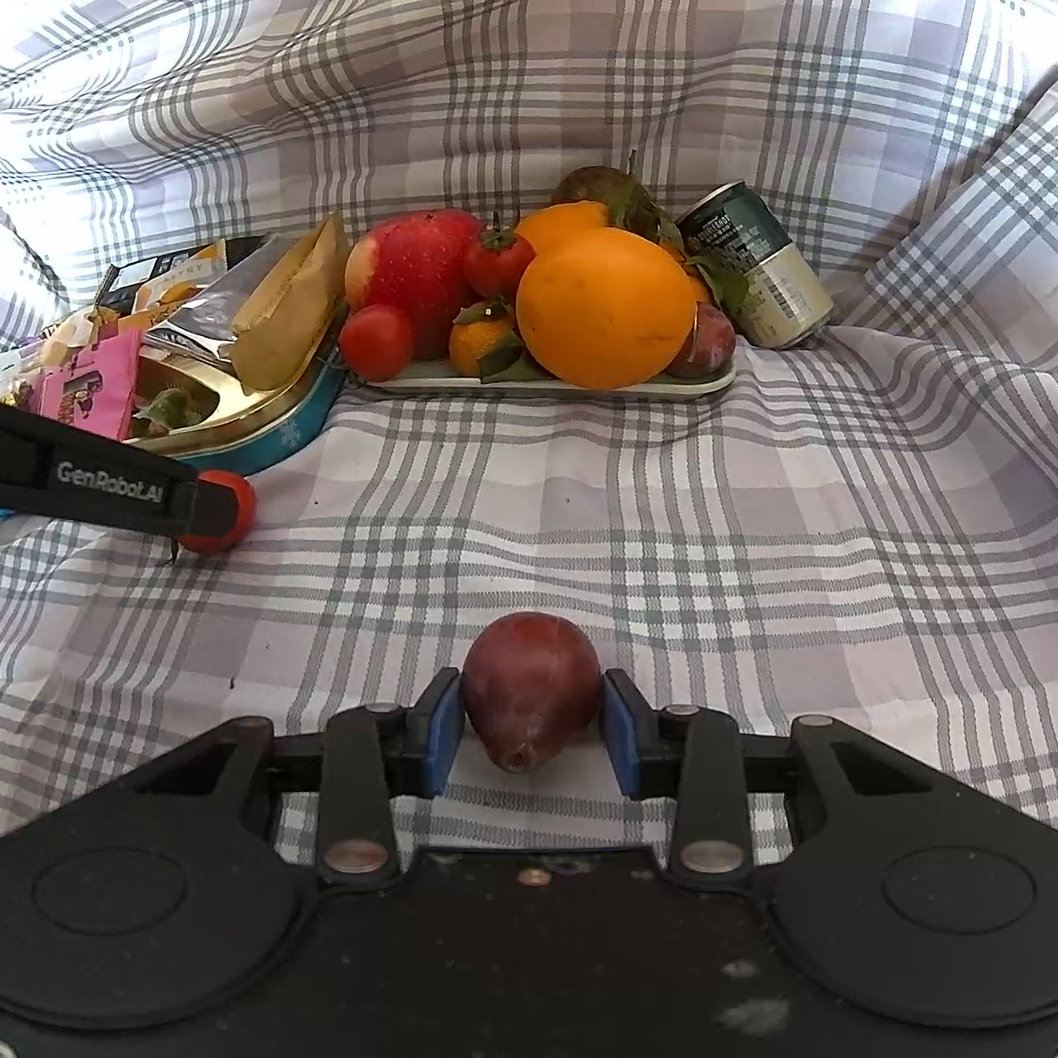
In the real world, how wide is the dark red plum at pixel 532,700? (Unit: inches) 1.3
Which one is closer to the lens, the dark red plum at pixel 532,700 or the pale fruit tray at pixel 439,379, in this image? dark red plum
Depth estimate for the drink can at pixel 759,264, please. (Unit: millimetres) 299
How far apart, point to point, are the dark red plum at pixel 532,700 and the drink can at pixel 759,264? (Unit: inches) 11.1
